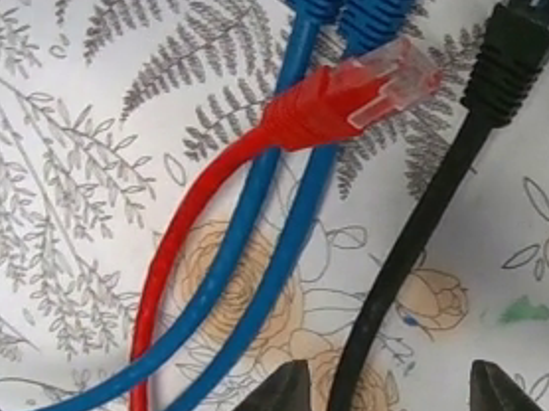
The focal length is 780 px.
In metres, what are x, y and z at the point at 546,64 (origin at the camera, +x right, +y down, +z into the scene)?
(0.052, -0.028, 0.147)

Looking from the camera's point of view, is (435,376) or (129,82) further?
(129,82)

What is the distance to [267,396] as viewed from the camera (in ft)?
0.40

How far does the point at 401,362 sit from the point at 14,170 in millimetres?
131

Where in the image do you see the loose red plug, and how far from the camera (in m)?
[356,97], 0.152 m

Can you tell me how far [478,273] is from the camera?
17.6cm

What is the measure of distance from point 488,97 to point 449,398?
0.08 meters

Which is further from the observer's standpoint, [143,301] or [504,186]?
[143,301]

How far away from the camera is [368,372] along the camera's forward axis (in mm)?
199

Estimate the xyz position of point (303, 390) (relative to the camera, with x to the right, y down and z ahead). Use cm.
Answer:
(0.5, 3.2, 13.3)

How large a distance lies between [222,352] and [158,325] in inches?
0.98

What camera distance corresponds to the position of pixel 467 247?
0.18 meters

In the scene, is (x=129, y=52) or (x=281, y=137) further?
(x=129, y=52)

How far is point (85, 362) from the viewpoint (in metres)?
0.26

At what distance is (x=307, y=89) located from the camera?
15.9 cm

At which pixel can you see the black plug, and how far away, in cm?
[510,54], 14.6 cm

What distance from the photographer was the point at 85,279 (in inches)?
9.61

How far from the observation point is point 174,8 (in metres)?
0.20

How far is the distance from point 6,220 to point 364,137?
0.417 ft
